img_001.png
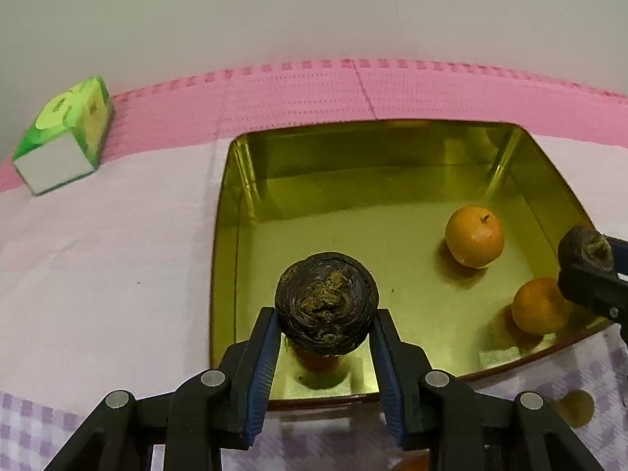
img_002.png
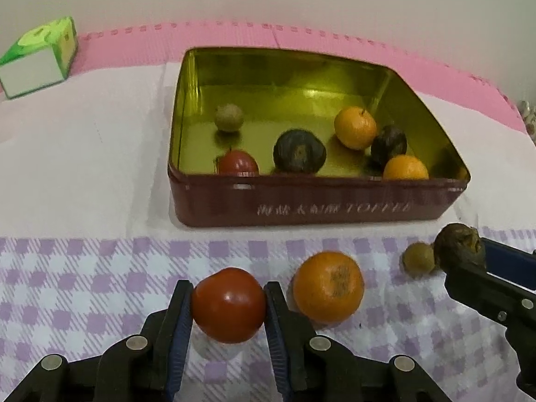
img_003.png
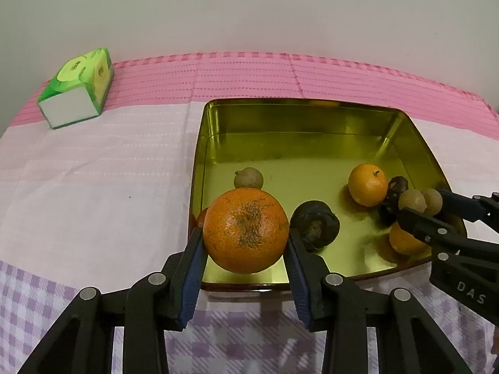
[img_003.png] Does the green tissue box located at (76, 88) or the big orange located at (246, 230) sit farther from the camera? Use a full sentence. Measured from the camera, the farther of the green tissue box located at (76, 88) and the big orange located at (246, 230) is the green tissue box.
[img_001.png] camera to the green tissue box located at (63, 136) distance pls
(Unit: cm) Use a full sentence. The distance between the lens and the green tissue box located at (63, 136) is 22.9 cm.
